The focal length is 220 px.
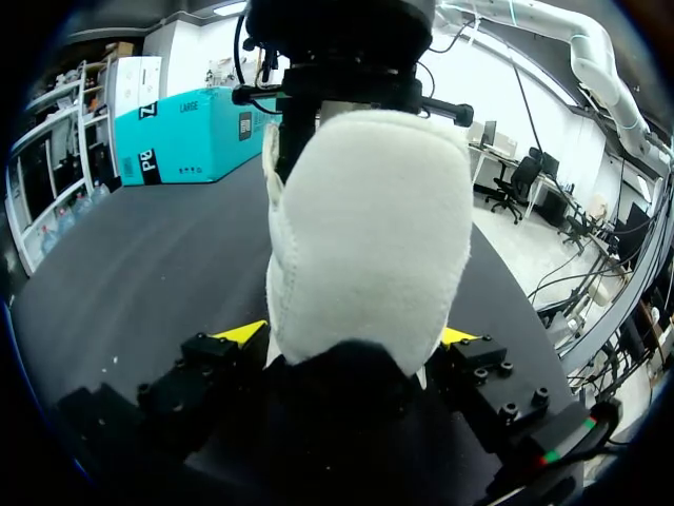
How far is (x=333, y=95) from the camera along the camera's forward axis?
0.10m

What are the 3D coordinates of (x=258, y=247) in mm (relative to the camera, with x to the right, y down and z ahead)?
(-78, 1, 189)

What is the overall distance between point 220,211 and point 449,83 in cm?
345.1

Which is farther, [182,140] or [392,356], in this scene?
[182,140]

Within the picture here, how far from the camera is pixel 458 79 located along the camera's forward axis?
2.21 m

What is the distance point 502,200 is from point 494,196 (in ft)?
0.65

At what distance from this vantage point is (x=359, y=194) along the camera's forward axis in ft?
0.17

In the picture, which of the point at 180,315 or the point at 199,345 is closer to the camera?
the point at 199,345

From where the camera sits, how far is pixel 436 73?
2.20 m

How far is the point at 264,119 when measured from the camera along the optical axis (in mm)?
443

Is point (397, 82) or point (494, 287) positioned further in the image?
point (494, 287)

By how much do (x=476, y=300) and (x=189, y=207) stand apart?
34.1 centimetres

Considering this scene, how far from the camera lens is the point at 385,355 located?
0.198 feet

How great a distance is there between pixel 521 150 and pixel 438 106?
4325mm

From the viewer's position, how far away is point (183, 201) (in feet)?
0.81

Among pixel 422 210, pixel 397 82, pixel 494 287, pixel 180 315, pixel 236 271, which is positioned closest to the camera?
pixel 422 210

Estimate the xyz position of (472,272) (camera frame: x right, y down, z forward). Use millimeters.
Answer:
(129, 27, 198)

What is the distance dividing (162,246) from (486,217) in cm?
292.8

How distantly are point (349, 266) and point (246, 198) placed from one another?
0.26 m

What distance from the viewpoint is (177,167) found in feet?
0.92

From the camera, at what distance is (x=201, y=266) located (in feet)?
0.52

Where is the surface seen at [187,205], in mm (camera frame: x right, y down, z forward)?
(-210, -54, 240)

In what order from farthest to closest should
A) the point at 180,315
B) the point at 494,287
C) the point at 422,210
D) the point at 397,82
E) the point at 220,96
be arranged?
the point at 220,96
the point at 494,287
the point at 180,315
the point at 397,82
the point at 422,210
